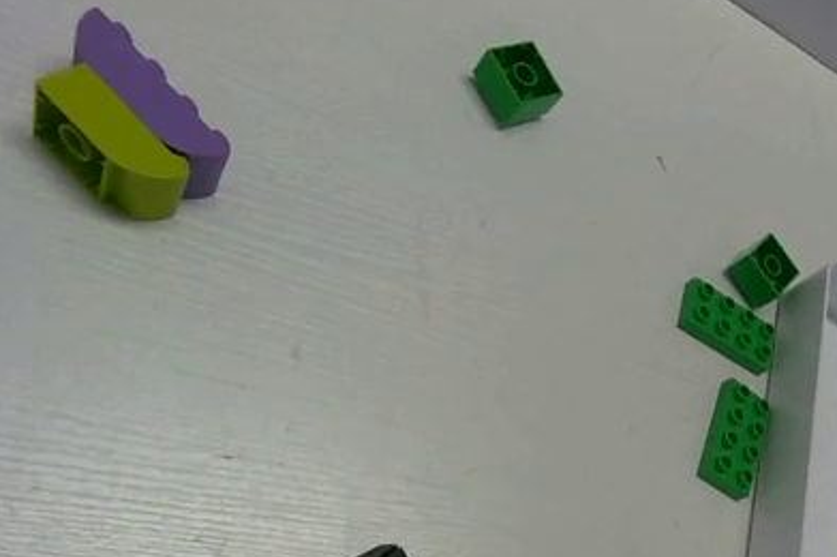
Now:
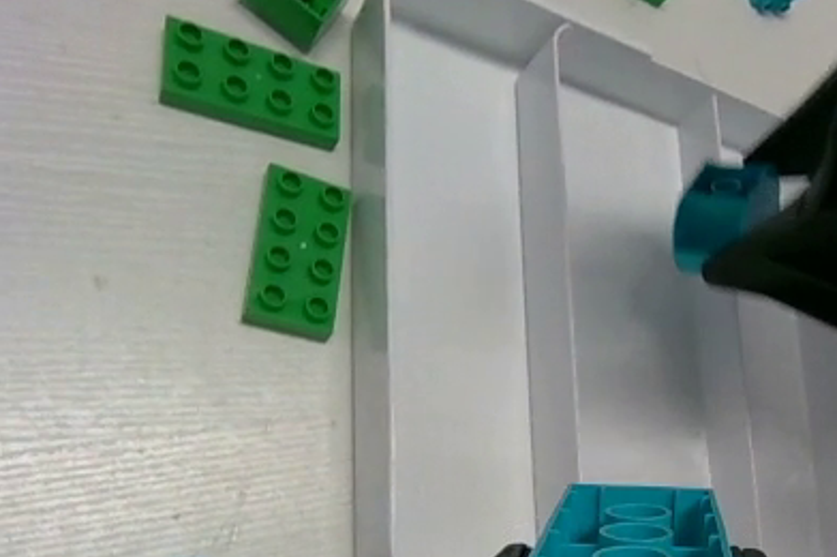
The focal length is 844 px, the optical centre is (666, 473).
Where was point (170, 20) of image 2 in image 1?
[696, 279]
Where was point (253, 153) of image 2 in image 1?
[720, 368]
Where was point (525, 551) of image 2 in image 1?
on the gripper
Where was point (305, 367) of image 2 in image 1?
[722, 514]
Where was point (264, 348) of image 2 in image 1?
[704, 495]
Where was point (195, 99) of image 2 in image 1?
[701, 329]
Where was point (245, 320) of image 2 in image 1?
[698, 474]
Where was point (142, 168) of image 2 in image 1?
[663, 364]
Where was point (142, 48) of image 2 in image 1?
[674, 292]
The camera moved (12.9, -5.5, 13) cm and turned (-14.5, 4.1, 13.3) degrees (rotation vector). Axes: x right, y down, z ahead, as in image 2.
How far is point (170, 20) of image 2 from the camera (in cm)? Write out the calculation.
In image 1: (696, 279)
Lens distortion: too large to triangulate
Depth ≈ 30.9 cm
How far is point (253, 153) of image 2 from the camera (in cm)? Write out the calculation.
In image 1: (720, 368)
Lens distortion: small
With the camera's turn undone = (720, 368) rotated by (14.5, -4.1, -13.3) degrees = (608, 138)
Parallax in x = 608 - 253 = 355 px
Pixels from centre = 608 - 666 = -58 px
Depth = (focal length · move right - pixels from centre · move ahead) / parallax = (844 · 12.9 - (-58) · 13) / 355 = (10887.6 - (-754)) / 355 = 11641.6 / 355 = 32.8 cm
